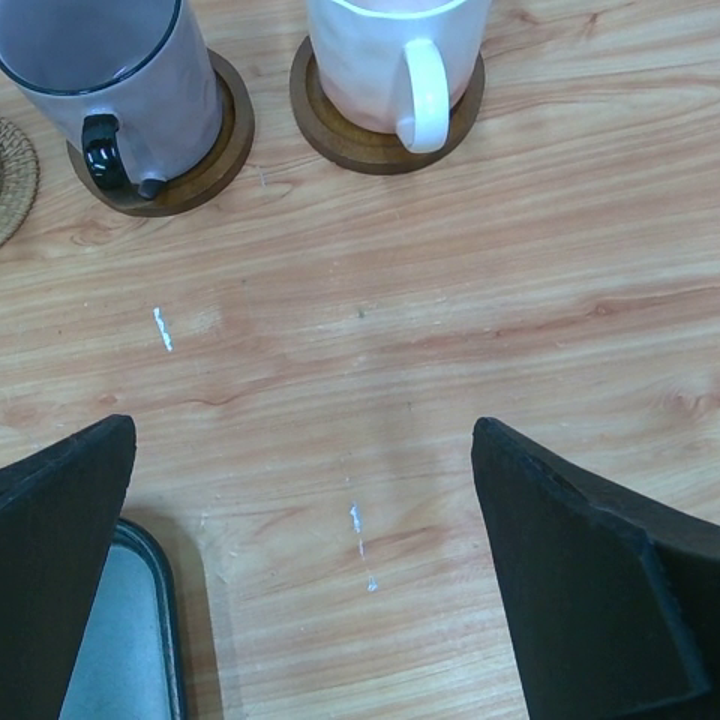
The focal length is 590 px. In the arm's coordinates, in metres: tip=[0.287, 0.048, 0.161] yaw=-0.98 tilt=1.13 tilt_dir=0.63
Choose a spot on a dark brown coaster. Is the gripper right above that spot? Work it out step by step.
Dark brown coaster: pixel (365, 150)
Where the gripper would land: (339, 471)
Gap right in the image ~ 0.017 m
Gap up in the image ~ 0.171 m
Image right, in the arm's axes = (cos(yaw), sin(yaw)) = (cos(-0.98), sin(-0.98)) = (0.557, -0.830)
Image up, in the arm's axes = (-sin(yaw), cos(yaw)) = (0.830, 0.557)
Move = gap right * image right + gap up * image up = 0.017 * (0.557, -0.830) + 0.171 * (0.830, 0.557) = (0.151, 0.081) m
Goal = tip + move = (0.287, 0.048) + (0.151, 0.081) = (0.438, 0.129) m
Distance to move = sqrt(0.151**2 + 0.081**2) = 0.171 m
Lined up (within 0.02 m)? 0.171 >= 0.02, so no
